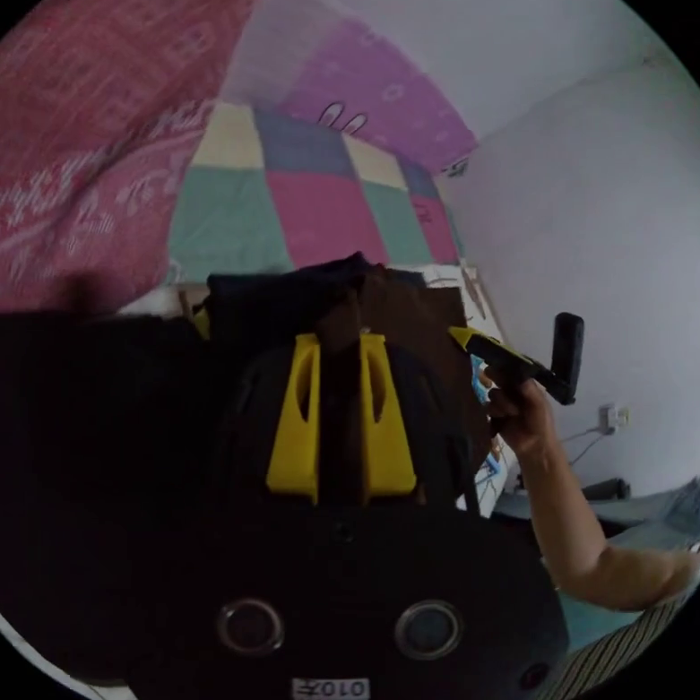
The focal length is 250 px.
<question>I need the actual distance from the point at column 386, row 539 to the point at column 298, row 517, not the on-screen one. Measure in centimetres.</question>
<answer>Looks like 2.1 cm.</answer>
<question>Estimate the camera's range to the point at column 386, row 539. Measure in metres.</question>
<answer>Close to 0.048 m.</answer>
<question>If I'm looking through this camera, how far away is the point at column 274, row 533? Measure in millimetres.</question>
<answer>The camera is 47 mm from the point at column 274, row 533.</answer>
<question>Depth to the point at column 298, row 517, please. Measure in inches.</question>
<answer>Depth: 2.0 in.</answer>
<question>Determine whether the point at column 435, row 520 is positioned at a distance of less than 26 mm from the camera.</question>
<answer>no</answer>
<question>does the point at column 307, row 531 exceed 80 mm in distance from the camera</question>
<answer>no</answer>
